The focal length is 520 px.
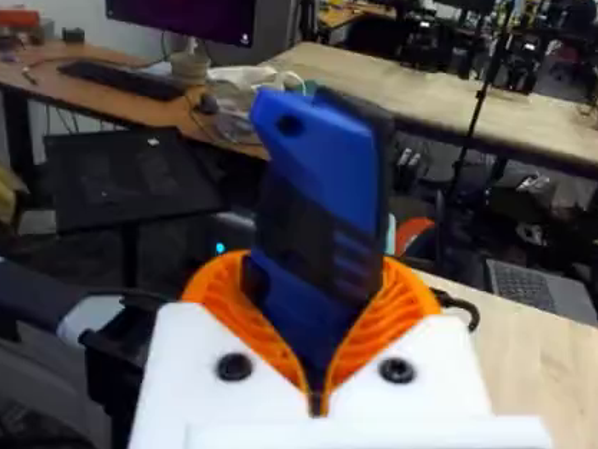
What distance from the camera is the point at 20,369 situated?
41.5 centimetres

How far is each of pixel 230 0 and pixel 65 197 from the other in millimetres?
1057

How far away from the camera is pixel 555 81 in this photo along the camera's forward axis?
4707 mm

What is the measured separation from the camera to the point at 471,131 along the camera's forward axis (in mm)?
1876

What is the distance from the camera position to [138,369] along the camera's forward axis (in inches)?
13.92

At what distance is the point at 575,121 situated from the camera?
2.12 meters

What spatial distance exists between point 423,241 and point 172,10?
4.090 ft

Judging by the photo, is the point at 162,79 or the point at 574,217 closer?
the point at 162,79

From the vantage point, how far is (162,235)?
2.20 meters

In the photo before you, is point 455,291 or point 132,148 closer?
point 455,291

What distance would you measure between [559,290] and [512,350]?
47.5cm

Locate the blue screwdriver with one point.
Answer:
(319, 214)

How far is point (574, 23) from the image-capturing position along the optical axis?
4.65 m

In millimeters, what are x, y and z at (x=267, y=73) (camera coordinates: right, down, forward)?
(-88, -422, 1466)

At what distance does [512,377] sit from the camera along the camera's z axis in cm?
70.7

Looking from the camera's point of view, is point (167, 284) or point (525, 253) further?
point (525, 253)

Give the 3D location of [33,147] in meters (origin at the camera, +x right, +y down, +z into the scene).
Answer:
(-1.183, -0.347, 2.346)

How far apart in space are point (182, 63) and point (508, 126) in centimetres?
119.4
